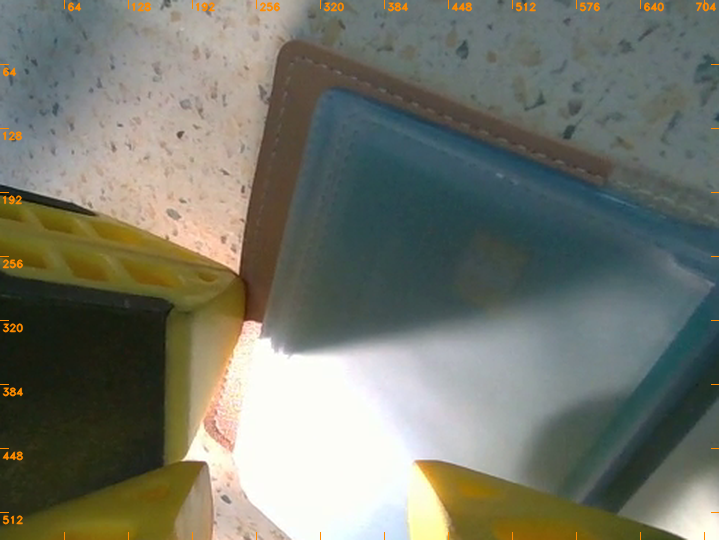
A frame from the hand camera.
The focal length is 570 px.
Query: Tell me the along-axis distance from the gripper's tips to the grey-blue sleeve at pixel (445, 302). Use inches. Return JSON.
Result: {"estimate_in": 0.4}
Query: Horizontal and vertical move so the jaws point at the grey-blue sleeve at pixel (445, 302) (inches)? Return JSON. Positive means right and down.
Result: {"right_in": 0.8, "down_in": -1.1}
